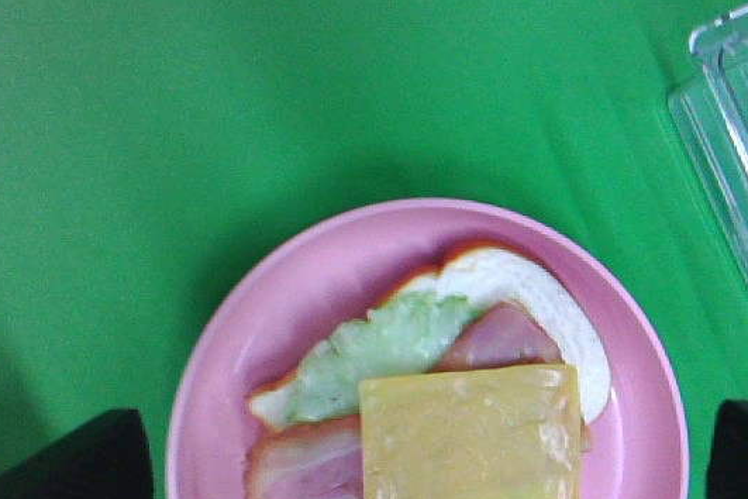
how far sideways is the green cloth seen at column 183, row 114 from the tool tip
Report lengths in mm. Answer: 100 millimetres left.
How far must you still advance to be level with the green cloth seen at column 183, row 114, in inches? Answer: About 7.8 inches.
